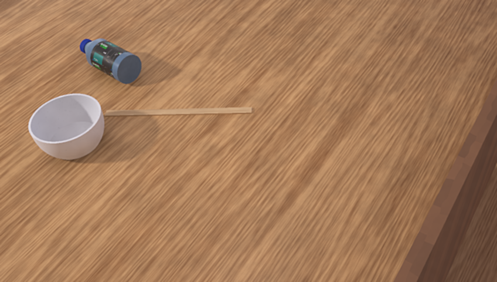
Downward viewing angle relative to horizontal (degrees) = 46 deg
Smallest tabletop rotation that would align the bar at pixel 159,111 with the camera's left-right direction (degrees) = 3 deg
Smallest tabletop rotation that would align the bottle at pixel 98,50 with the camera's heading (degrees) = 45 deg
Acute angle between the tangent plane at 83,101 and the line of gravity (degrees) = 3 deg
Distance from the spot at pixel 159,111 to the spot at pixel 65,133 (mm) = 169 mm
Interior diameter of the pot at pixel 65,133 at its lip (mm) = 114 mm
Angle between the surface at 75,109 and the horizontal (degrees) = 75 deg
